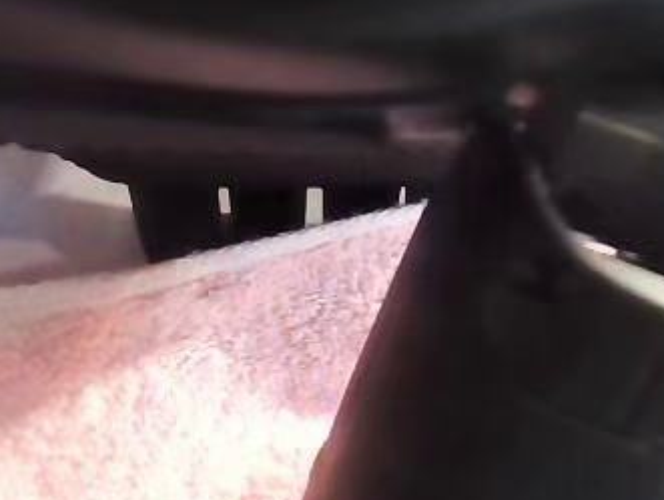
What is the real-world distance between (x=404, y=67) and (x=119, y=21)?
25mm

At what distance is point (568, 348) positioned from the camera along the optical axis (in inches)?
2.10

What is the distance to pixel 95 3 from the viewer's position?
0.053m

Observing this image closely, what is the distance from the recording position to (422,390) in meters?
0.063

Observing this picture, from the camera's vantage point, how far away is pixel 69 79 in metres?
0.059

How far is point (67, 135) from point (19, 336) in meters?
0.057

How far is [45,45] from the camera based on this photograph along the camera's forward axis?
56mm

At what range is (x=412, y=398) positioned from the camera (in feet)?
0.209

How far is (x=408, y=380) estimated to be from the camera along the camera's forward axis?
0.065m

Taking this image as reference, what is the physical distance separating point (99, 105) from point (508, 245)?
0.138ft

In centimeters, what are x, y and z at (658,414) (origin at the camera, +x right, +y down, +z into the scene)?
(2.9, 1.4, 5.2)

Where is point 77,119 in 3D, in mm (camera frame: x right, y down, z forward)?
(-26, -13, 63)

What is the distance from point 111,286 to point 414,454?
70 millimetres

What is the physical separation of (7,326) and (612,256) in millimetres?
100

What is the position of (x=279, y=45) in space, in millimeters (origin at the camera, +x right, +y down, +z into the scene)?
(-4, -18, 54)

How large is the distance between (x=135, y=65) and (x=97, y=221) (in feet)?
0.338

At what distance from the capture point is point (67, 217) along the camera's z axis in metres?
0.150

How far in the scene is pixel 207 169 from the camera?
0.292 ft
